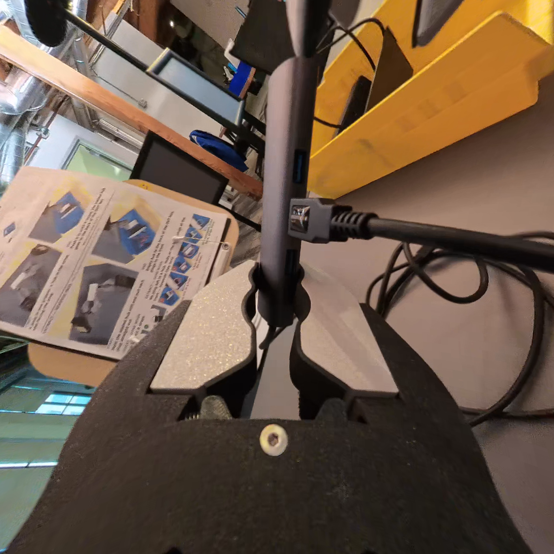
**Question:** what depth is the grey table at (449, 344) at
Report lengths in mm. No need to be exact.
**Answer:** ~203 mm

**Question:** what depth is the black usb plug at (312, 222) at
Report lengths in mm. No need to be exact.
**Answer:** ~88 mm

**Question:** what depth is the wooden board at (69, 366) at
Report lengths in mm. No need to be exact.
**Answer:** ~344 mm

**Question:** what depth is the yellow bin at (419, 105) at
Report lengths in mm. No need to be exact.
**Answer:** ~231 mm

